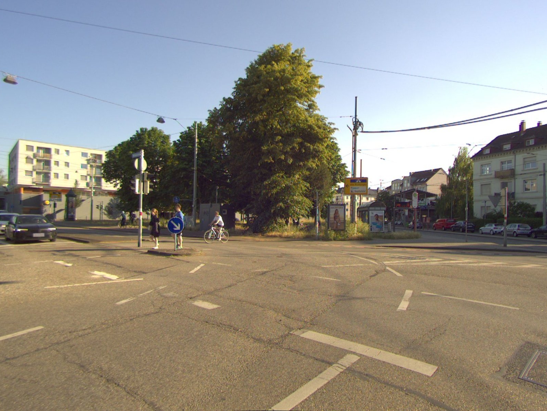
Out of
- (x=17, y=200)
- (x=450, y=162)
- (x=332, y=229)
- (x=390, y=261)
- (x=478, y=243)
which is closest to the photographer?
(x=390, y=261)

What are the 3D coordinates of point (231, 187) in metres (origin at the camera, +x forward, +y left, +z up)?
(44.91, 5.56, 2.31)

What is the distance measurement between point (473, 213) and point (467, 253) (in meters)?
51.2

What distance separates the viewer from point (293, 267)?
855 centimetres

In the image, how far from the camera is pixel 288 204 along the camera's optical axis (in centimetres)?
2747

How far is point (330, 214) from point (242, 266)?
1747cm

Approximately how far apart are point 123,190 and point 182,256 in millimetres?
48125

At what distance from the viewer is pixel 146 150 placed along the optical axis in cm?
4790

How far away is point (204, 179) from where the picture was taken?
45112 mm

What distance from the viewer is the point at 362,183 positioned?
2535cm

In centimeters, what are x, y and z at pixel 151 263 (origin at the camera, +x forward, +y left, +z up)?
(918, 332, -153)

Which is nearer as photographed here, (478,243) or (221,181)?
(478,243)

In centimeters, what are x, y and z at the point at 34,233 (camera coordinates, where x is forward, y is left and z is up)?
(1716, 1221, -137)

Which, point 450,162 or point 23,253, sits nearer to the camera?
point 23,253

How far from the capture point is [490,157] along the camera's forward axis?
198 ft

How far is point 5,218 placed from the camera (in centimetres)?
2341

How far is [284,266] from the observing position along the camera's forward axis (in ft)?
29.0

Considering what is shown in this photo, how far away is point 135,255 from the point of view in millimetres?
11071

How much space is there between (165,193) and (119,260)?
42.1m

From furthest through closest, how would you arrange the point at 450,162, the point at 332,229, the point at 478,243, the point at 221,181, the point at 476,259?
the point at 450,162 > the point at 221,181 > the point at 332,229 > the point at 478,243 > the point at 476,259

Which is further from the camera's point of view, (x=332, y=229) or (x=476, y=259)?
(x=332, y=229)

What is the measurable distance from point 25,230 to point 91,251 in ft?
24.7

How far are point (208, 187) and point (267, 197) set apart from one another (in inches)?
725
